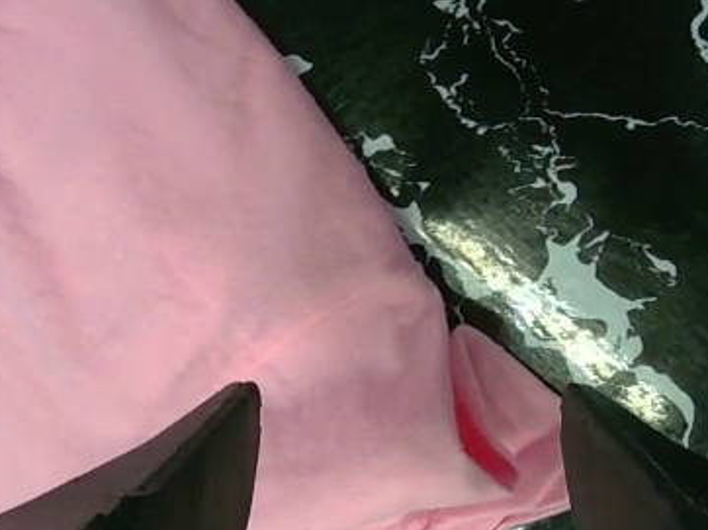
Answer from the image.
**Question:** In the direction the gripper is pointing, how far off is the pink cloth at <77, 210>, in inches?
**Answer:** Around 2.8 inches to go.

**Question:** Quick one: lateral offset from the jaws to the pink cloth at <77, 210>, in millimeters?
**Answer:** I'd say 90 millimeters left.

